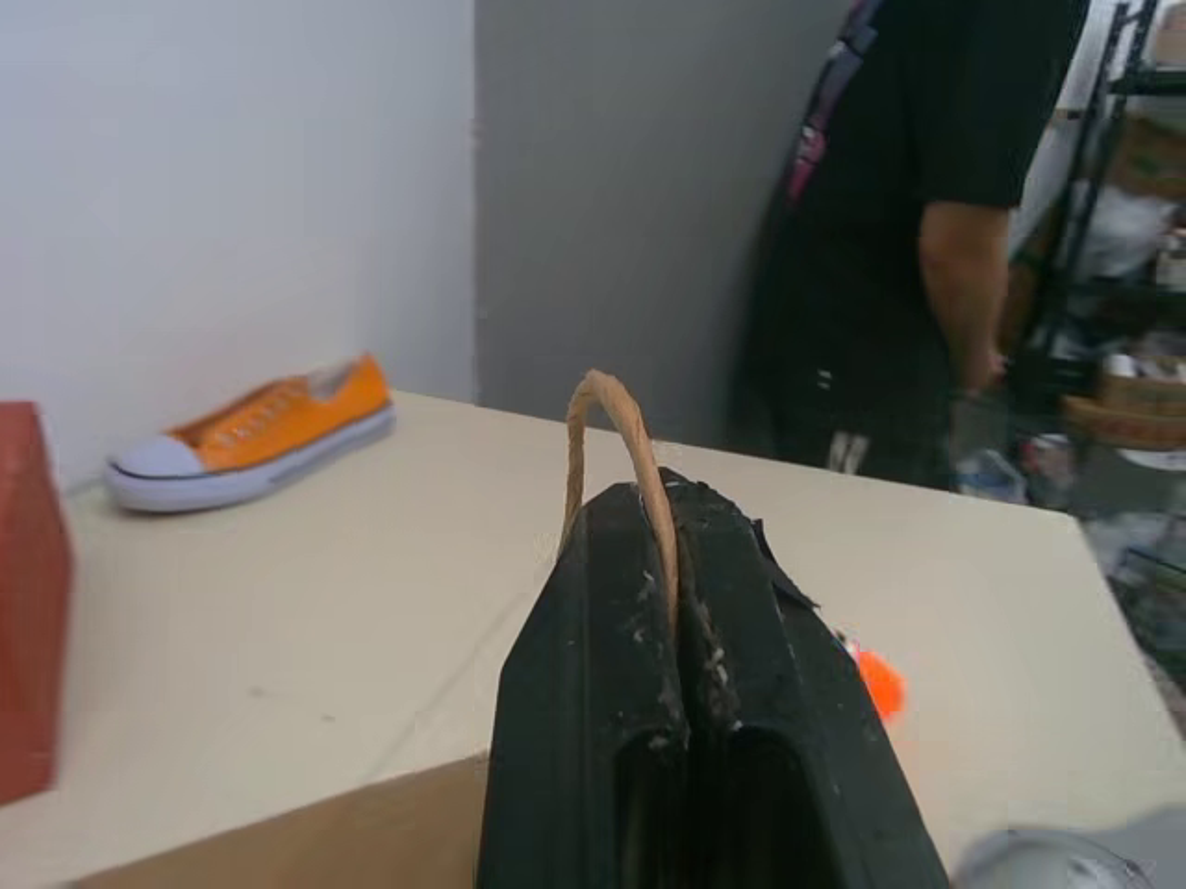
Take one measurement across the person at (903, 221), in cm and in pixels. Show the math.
Physical span: about 26.2 cm
Opposite edges: (780, 192), (1005, 246)
Apparent span = sqrt((1005 - 780)^2 + (246 - 192)^2) = 231 px
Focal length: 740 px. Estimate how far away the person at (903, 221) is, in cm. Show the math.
Distance = focal length * physical span / apparent span = 740 * 26.2 / 231 = 83.9 cm
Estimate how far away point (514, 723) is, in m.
0.060
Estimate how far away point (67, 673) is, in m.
0.377
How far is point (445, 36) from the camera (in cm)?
82.7
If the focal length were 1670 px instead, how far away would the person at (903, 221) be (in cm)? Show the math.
Distance = focal length * physical span / apparent span = 1670 * 26.2 / 231 = 189.4 cm
